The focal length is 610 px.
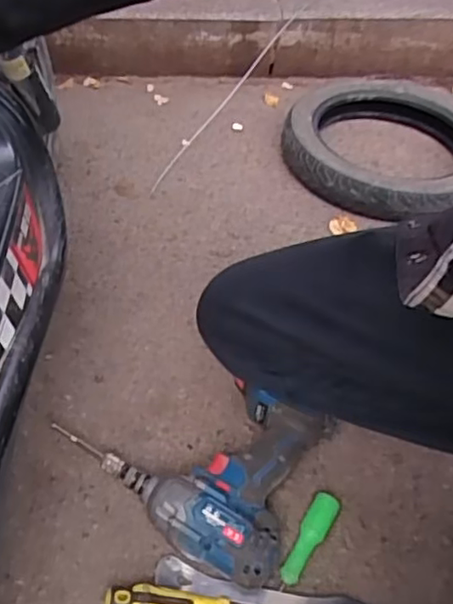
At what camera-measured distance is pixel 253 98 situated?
1.239 meters

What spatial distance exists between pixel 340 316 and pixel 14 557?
1.268ft

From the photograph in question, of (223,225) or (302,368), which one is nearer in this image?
(302,368)

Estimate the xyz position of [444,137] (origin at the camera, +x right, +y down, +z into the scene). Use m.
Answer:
(0.393, -0.304, 1.164)

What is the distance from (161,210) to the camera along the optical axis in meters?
0.974

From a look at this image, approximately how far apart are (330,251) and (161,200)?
47.2 centimetres

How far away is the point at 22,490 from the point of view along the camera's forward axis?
0.639 m

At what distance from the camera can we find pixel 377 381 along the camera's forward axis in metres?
0.535

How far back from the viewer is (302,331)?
544 millimetres

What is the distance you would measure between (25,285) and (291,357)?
24.0 cm

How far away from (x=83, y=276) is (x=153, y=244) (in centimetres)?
12.3

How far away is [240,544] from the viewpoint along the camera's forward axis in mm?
572

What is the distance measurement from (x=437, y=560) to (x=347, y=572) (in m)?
0.092

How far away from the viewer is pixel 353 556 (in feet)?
2.110

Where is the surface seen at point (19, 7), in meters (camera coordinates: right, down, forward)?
(-0.076, -0.109, 0.212)

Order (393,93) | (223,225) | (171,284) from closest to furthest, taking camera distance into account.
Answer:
1. (171,284)
2. (223,225)
3. (393,93)

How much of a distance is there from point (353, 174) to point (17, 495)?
67.5 cm

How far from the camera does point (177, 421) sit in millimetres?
720

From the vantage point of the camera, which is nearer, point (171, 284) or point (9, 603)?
point (9, 603)

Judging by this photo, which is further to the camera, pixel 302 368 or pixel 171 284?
pixel 171 284

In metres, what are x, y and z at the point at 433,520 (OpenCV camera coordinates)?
(0.207, 0.221, 0.680)

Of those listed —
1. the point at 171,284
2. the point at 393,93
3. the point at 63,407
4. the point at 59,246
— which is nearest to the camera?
the point at 59,246

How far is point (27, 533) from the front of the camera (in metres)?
0.608
